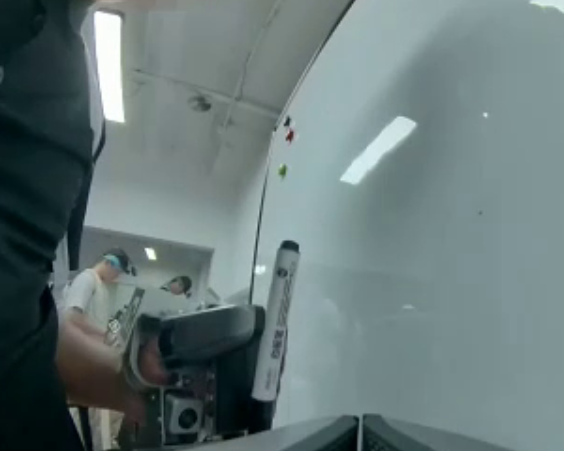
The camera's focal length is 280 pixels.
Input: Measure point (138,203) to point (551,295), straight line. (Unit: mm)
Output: Just about 3737 mm.
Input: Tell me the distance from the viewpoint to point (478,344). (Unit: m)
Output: It's roughly 0.112 m from the lens.
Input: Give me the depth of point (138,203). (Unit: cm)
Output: That's 335.6 cm.
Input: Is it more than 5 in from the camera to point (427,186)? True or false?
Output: True
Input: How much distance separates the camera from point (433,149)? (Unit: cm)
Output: It's about 18.4 cm away.
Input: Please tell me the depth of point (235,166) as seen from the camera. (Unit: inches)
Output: The camera is 126.3 in from point (235,166).
